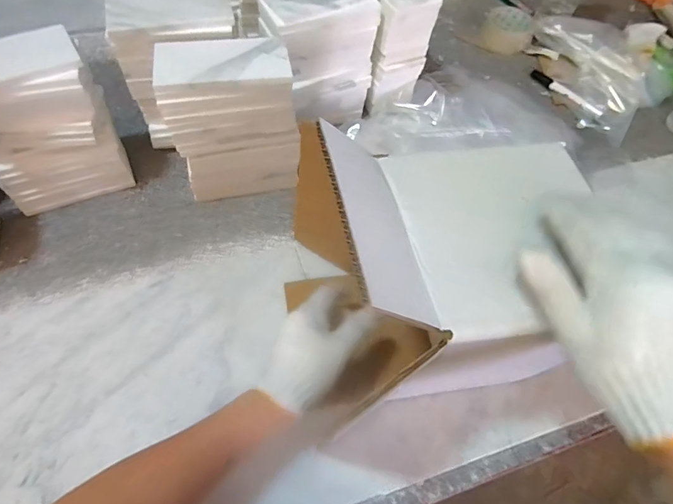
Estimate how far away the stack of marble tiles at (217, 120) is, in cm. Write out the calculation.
Opposite edges: (226, 39), (226, 198)
True span ≈ 20.7 cm
Apparent span = 198 - 39 = 159 px
Focal length ≈ 430 px
Depth = focal length * true span / apparent span = 430 * 20.7 / 159 = 56.0 cm
